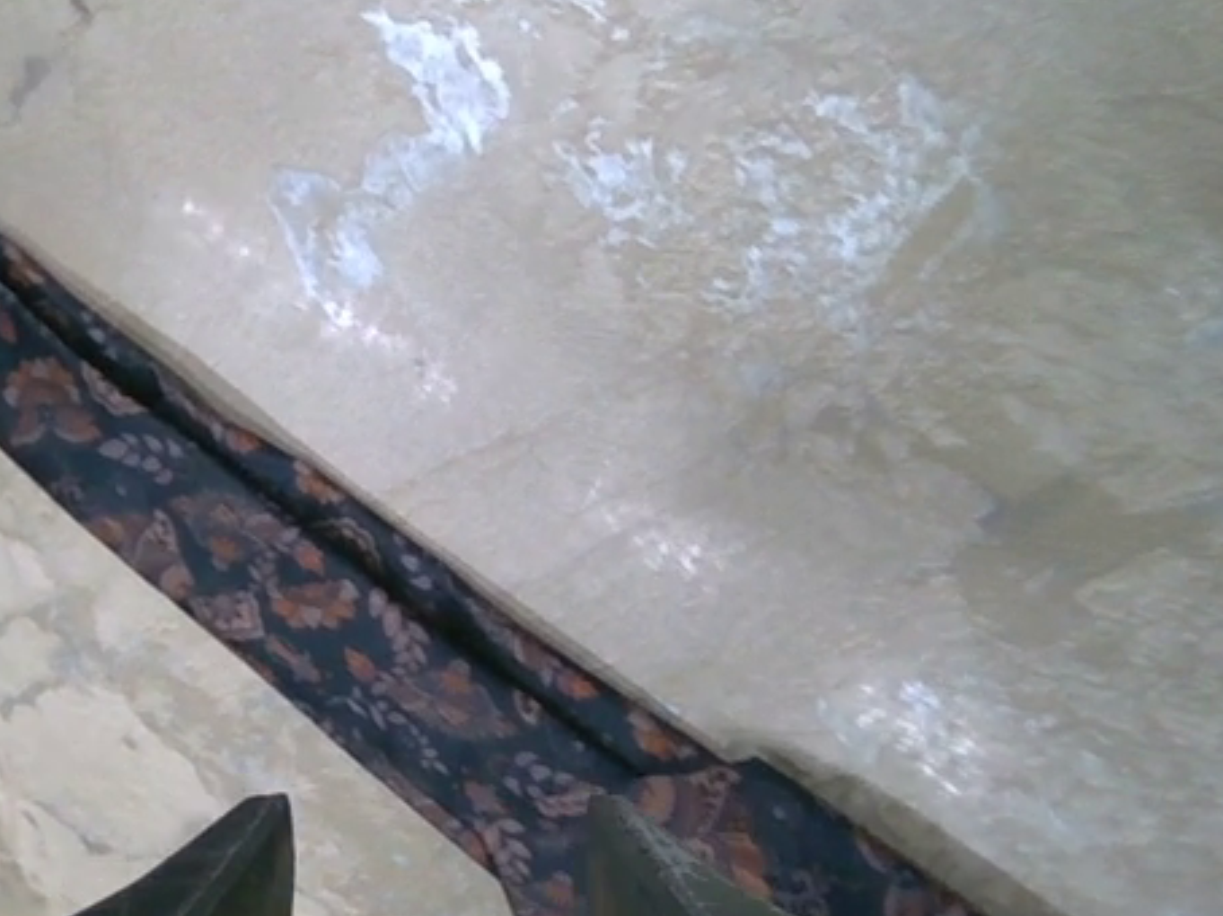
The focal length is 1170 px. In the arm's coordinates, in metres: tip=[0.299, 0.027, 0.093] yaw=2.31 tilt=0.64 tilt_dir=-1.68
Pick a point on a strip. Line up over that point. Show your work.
Strip: at (480, 723)
Spot straight below the gripper: (634, 608)
Error right in the picture ≈ -0.027 m
Error up in the picture ≈ -0.025 m
Picture right, in the arm's axes = (cos(yaw), sin(yaw)) = (cos(2.31), sin(2.31)) = (-0.674, 0.739)
Picture up, in the arm's axes = (-sin(yaw), cos(yaw)) = (-0.739, -0.674)
Move = error right * picture right + error up * picture up = -0.027 * (-0.674, 0.739) + (-0.025) * (-0.739, -0.674) = (0.037, -0.003) m
Target = tip + move = (0.299, 0.027) + (0.037, -0.003) = (0.336, 0.024) m
Distance to move = sqrt(0.037^2 + (-0.003)^2) = 0.037 m
Lined up already (within 0.02 m)? 0.037 >= 0.02, so no
